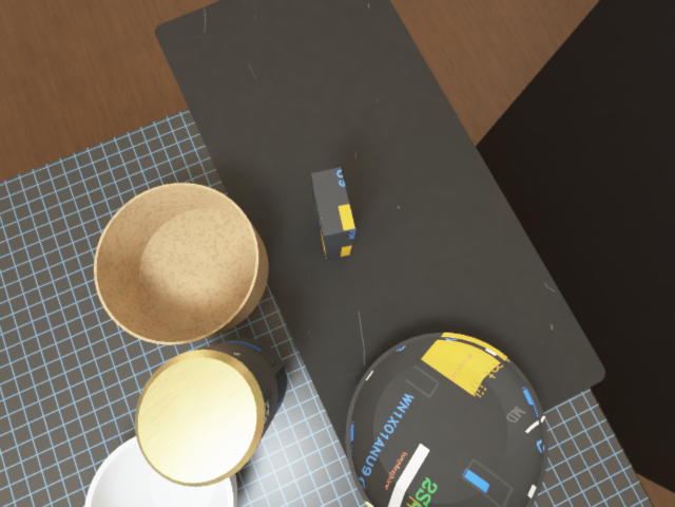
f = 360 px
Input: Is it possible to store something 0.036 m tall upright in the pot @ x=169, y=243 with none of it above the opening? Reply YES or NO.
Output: YES
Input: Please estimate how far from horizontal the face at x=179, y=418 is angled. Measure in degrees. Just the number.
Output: 0
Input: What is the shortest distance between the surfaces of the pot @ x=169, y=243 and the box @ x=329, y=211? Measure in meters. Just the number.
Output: 0.049
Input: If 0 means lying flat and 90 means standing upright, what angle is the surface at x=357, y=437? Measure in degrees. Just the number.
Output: 43
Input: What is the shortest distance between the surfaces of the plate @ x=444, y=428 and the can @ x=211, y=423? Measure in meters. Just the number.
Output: 0.053
